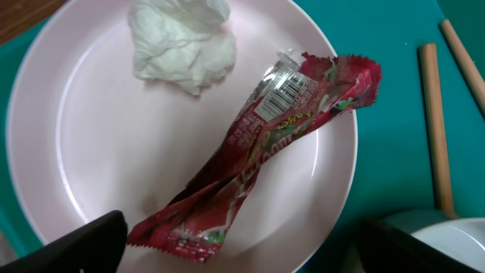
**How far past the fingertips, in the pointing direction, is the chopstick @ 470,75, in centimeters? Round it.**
7 cm

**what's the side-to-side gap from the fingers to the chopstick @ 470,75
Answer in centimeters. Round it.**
13 cm to the right

